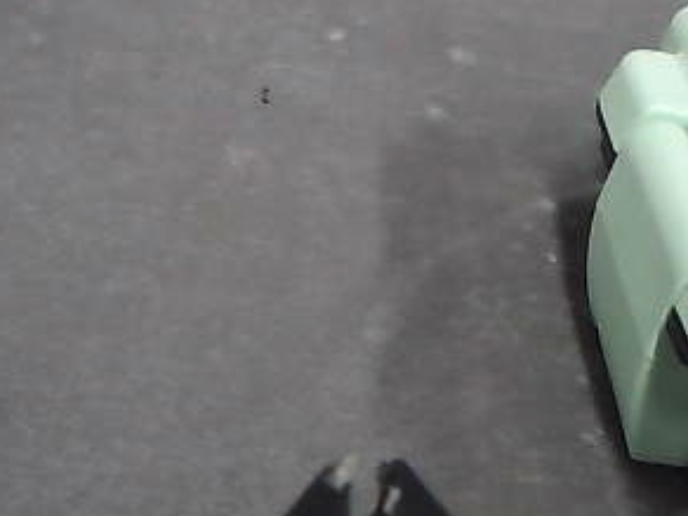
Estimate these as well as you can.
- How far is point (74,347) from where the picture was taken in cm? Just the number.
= 30.3
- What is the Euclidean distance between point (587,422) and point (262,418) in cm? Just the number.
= 9.5
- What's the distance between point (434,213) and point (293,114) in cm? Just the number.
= 8.6
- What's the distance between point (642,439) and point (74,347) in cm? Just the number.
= 15.9
